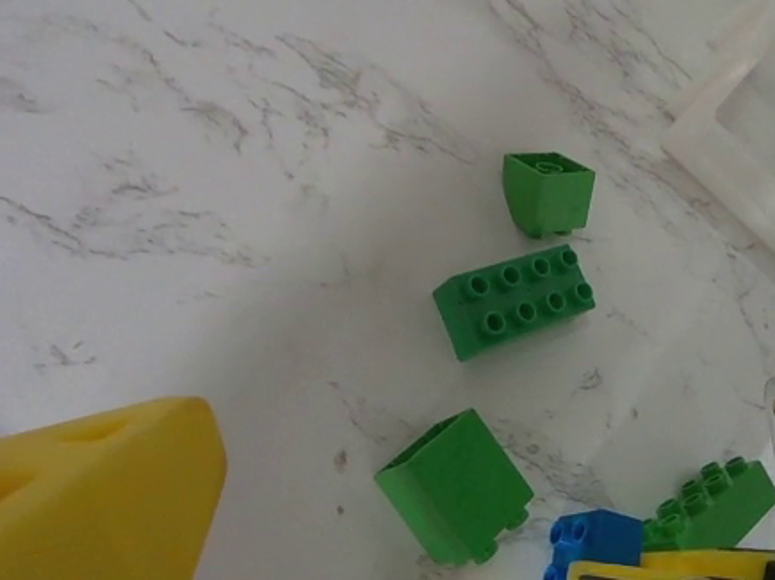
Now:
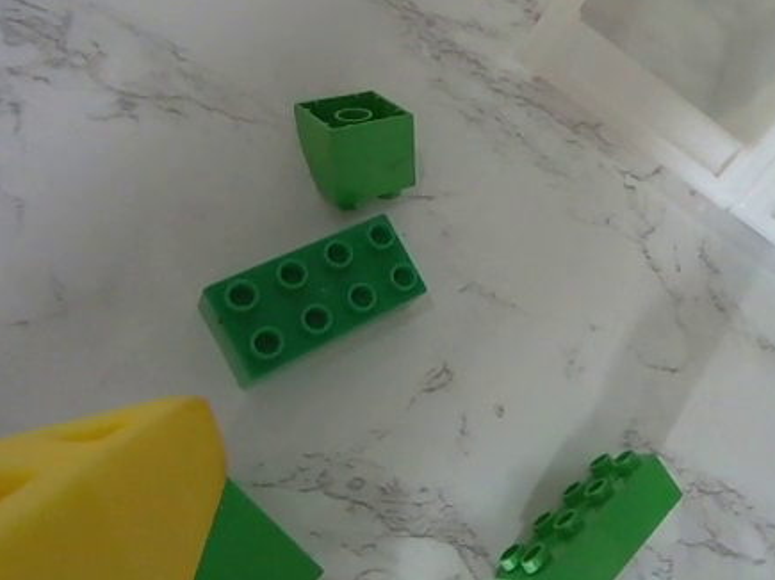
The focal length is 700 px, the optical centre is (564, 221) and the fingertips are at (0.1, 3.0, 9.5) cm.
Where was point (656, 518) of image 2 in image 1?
[760, 511]
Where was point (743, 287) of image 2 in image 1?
out of view
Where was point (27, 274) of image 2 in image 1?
[328, 251]
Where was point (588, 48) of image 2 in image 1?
[718, 143]
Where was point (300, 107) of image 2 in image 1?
[509, 157]
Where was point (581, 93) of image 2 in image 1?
[707, 176]
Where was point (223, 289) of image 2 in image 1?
[466, 278]
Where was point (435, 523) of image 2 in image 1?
[587, 493]
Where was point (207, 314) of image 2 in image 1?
[444, 298]
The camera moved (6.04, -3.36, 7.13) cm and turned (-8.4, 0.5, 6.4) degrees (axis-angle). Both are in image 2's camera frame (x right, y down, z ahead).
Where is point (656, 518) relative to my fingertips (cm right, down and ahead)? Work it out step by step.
Same point in image 1: (760, 511)
Lens distortion: small
Without the rotation = (760, 511) rotated by (8.4, -0.5, -6.4) degrees = (769, 375)
Shift in y = 375 - 518 = -143 px
Pixels from centre = 375 - 221 = 154 px
Depth = (focal length * move down - pixels from centre * move ahead) / shift = (700 * (-3.36) - 154 * 7.13) / (-143) = (-2352 - 1098.02) / (-143) = -3450.02 / (-143) = 24.1 cm
Right of the camera = (x - centre x) * depth / focal length = (656 - 564) * 24.1 / 700 = 3.2 cm
Down from the camera = (y - centre y) * depth / focal length = (518 - 221) * 24.1 / 700 = 10.2 cm
Offset = (right, down, depth) - fingertips = (3.2, 10.2, 24.1) - (0.1, 3.0, 9.5) = (3.1, 7.2, 14.6) cm
Between the fingers? no
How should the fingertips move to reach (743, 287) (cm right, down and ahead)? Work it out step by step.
Same point in image 1: out of view, so can't triangulate
Estimated depth: about 34.9 cm
Right of the camera = (x - centre x) * depth / focal length = (743 - 564) * 34.9 / 700 = 8.9 cm
Down from the camera = (y - centre y) * depth / focal length = (287 - 221) * 34.9 / 700 = 3.3 cm
Offset = (right, down, depth) - fingertips = (8.9, 3.3, 34.9) - (0.1, 3.0, 9.5) = (8.8, 0.3, 25.4) cm
Between the fingers? no
